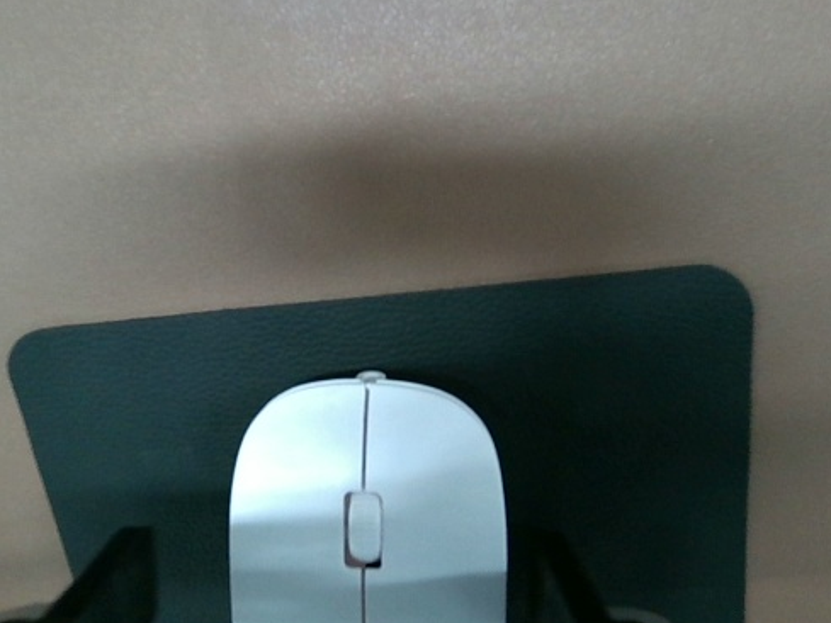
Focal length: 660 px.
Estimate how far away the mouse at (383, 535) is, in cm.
13.9
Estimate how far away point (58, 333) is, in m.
0.149
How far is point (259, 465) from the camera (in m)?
0.139
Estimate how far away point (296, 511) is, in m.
0.138
